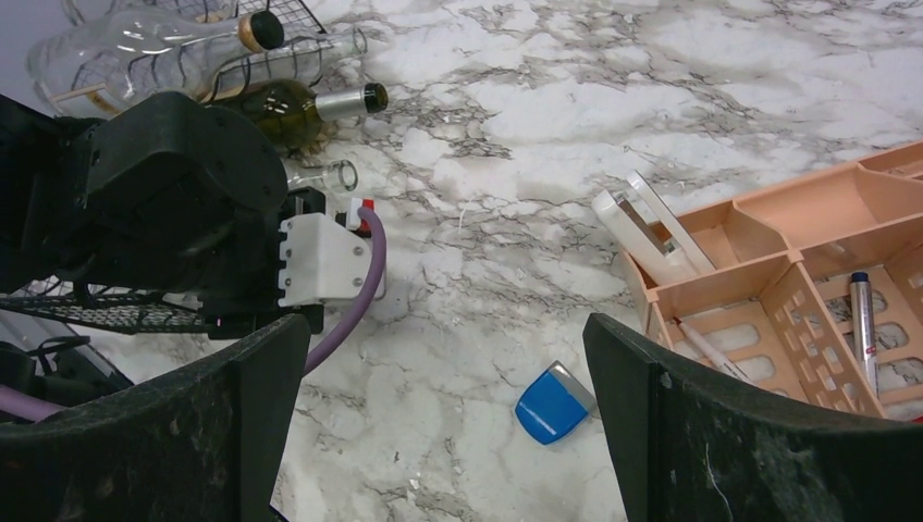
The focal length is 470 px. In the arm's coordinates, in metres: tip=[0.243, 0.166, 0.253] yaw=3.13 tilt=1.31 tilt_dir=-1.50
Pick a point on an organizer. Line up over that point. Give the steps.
Organizer: pixel (825, 225)
Going straight down, the gripper lands at: (553, 407)
Gap right in the picture: about 0.196 m
Gap up in the picture: about 0.107 m
Picture right, in the arm's axes = (cos(yaw), sin(yaw)) = (cos(3.13), sin(3.13)) = (-1.000, 0.012)
Picture up, in the arm's axes = (-sin(yaw), cos(yaw)) = (-0.012, -1.000)
Move = gap right * picture right + gap up * picture up = 0.196 * (-1.000, 0.012) + 0.107 * (-0.012, -1.000) = (-0.197, -0.105) m
Goal = tip + move = (0.243, 0.166) + (-0.197, -0.105) = (0.046, 0.061) m
Length of the move = sqrt((-0.197)^2 + (-0.105)^2) = 0.223 m
Lined up before the move (within 0.02 m)? 0.223 >= 0.02, so no
